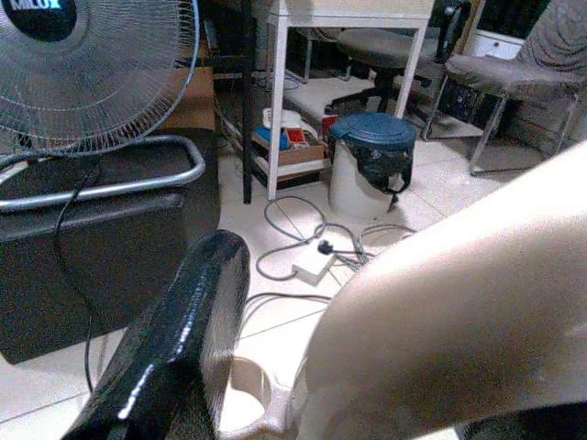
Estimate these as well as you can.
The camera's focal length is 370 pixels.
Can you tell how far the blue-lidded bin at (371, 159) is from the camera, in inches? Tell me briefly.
41.8 in.

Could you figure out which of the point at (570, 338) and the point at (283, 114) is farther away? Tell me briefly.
Probably the point at (283, 114).

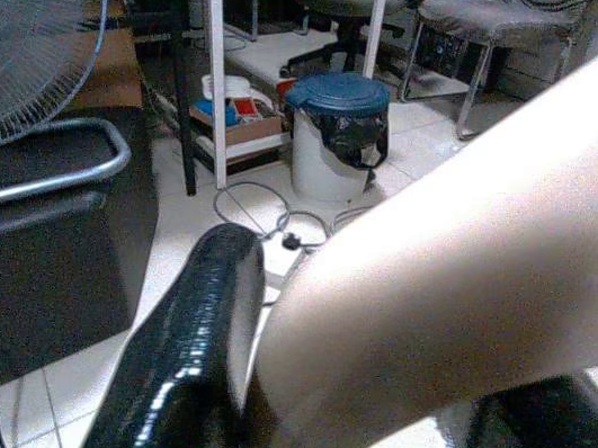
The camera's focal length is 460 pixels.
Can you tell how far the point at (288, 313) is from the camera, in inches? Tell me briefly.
2.7 in.

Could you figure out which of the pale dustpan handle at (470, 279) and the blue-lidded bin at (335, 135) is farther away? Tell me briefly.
Probably the blue-lidded bin.

